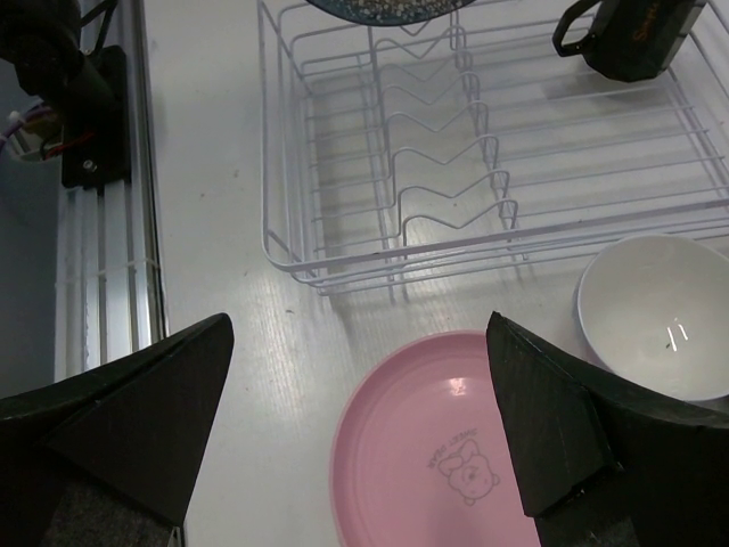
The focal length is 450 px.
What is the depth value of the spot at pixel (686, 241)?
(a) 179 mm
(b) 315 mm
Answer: b
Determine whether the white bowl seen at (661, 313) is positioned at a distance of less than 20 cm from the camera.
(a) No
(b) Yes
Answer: a
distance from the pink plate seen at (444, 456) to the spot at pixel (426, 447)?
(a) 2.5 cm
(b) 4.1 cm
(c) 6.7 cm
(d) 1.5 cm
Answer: d
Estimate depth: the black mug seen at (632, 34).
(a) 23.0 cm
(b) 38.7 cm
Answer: b
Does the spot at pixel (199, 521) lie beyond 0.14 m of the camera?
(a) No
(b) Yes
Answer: b
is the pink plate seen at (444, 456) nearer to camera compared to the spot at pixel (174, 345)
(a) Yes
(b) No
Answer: b
